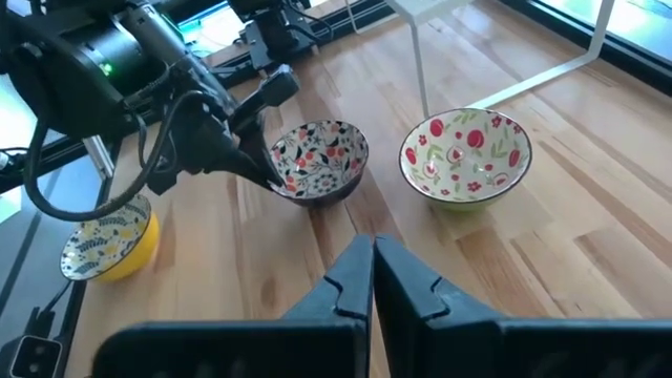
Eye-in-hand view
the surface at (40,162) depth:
68 cm
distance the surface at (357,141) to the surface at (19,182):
73 cm
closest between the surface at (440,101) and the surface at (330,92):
The surface at (440,101)
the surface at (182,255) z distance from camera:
43 cm
